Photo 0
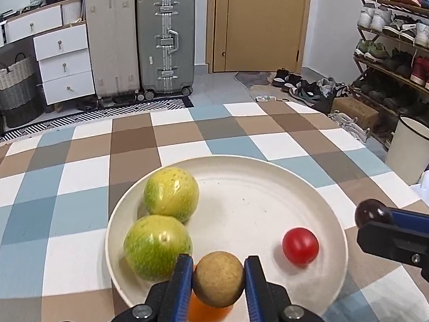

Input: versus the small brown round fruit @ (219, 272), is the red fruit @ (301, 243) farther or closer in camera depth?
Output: Farther
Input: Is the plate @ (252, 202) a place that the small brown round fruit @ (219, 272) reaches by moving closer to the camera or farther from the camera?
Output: Farther
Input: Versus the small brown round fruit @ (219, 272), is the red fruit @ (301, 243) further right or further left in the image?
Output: Right
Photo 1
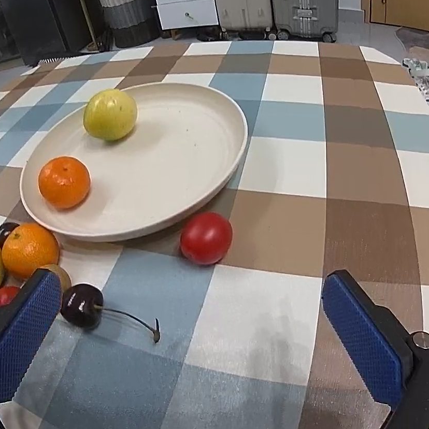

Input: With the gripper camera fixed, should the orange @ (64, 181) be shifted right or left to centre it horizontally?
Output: Right
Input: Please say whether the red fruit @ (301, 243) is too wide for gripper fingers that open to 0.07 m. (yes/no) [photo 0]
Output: No
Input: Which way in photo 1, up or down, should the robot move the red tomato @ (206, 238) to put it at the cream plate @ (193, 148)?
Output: Up
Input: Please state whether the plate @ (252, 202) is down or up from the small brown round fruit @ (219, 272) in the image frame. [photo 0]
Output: Up
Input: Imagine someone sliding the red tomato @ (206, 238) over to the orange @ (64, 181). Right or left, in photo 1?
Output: Left
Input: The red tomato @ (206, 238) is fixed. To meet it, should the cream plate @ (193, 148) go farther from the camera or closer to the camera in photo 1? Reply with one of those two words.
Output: Closer
